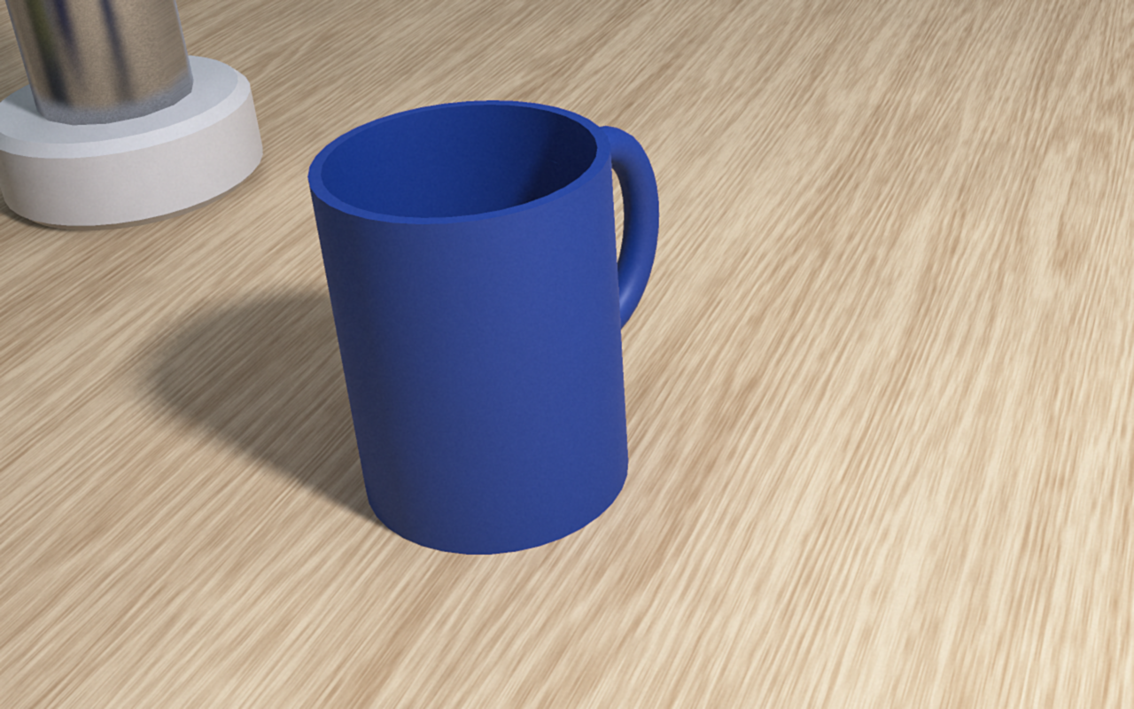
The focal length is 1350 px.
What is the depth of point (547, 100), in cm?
58.7
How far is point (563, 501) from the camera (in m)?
0.329
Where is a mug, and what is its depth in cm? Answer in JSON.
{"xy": [485, 315], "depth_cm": 29.6}
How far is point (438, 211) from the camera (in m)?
0.354
